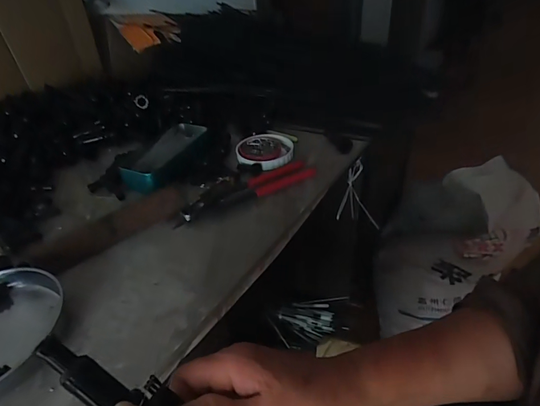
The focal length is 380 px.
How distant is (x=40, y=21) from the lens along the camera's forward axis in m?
0.761

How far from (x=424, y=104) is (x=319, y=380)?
856mm

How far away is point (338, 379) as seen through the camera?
0.244 metres

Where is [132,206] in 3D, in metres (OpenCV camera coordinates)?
(-0.174, 0.005, 0.485)

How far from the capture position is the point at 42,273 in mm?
402

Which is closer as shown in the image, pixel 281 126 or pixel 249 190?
pixel 249 190

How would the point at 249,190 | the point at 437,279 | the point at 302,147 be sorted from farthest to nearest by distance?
the point at 437,279, the point at 302,147, the point at 249,190

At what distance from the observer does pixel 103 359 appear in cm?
34.3

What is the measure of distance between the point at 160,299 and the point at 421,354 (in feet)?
0.829

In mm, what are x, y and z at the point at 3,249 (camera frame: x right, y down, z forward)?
(-329, 57, 471)

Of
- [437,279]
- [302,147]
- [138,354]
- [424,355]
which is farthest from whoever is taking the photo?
[437,279]

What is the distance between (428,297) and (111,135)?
888 mm

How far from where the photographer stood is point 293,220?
1.618 feet

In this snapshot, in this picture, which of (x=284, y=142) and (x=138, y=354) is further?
(x=284, y=142)

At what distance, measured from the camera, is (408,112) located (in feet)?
3.033

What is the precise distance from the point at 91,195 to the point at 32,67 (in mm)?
399

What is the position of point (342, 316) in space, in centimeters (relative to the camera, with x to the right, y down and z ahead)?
(22.9, 35.9, 121.6)

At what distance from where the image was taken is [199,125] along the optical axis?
65.4cm

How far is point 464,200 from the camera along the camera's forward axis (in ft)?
3.262

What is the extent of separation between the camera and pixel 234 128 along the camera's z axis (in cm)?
68.9

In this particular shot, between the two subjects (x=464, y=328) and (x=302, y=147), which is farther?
(x=302, y=147)

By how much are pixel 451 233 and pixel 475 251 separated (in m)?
0.171

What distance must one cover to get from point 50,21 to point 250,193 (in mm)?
600
